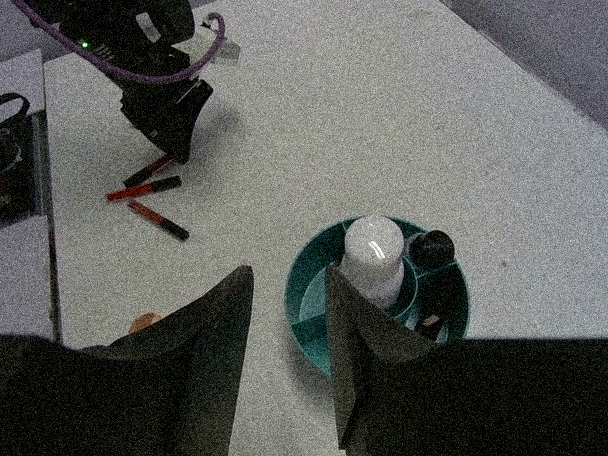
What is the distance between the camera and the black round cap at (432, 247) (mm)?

291 mm

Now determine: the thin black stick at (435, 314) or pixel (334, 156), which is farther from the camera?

pixel (334, 156)

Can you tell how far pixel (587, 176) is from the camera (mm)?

440 mm

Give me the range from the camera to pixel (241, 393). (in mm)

364 mm

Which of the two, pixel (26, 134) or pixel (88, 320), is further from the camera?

pixel (26, 134)

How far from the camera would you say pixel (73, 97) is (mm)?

636 mm

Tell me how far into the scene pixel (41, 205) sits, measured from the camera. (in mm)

518 mm

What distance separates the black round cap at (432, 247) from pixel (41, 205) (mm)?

525 mm

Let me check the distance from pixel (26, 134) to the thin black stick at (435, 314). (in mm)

657 mm

